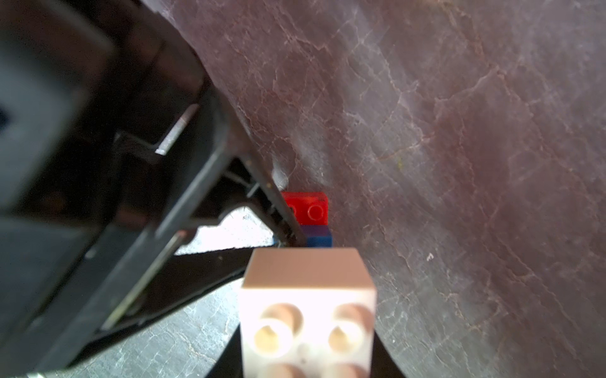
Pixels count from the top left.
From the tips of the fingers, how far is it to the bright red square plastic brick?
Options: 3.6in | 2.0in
2.0in
